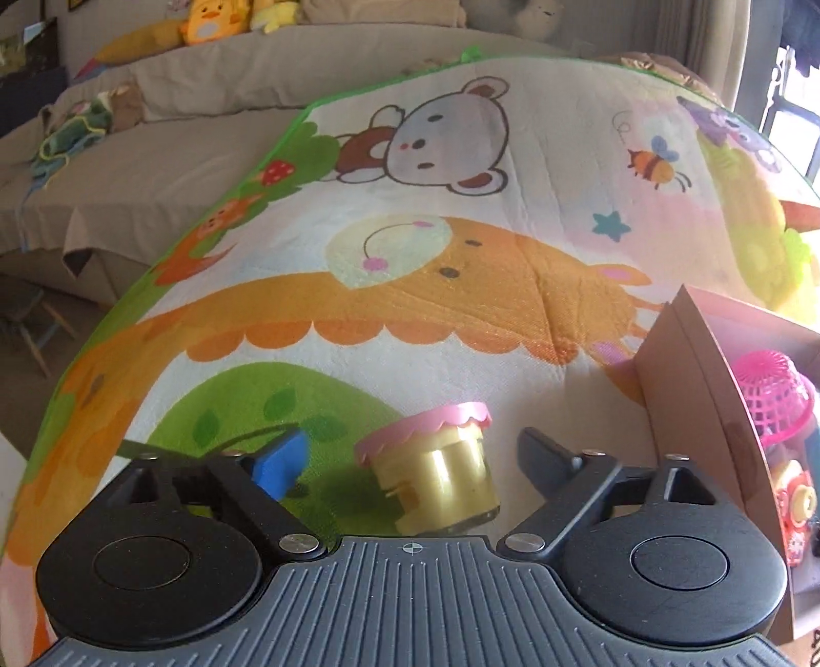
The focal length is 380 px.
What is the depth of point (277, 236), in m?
0.321
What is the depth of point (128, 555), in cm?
4.5
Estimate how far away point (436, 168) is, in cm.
46.4
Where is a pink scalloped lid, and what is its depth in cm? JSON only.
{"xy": [427, 426], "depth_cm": 12.7}
